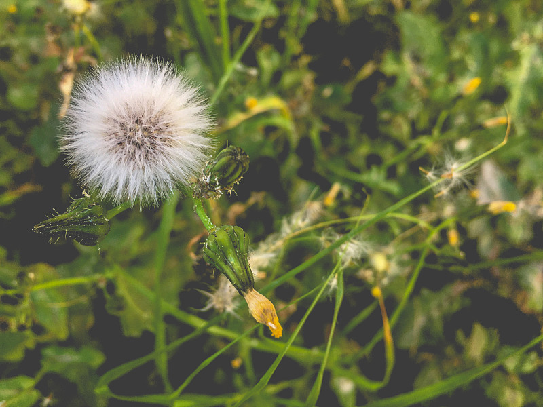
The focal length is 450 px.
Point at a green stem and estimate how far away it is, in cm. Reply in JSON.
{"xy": [157, 287], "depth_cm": 12.1}
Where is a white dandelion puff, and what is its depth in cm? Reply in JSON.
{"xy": [136, 131], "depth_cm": 9.4}
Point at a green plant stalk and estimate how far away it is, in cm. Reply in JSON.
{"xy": [375, 220], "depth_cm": 11.0}
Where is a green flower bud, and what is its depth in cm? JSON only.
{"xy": [77, 222], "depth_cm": 8.7}
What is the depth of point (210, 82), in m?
0.15
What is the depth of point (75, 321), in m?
0.14
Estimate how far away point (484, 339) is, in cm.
15.3
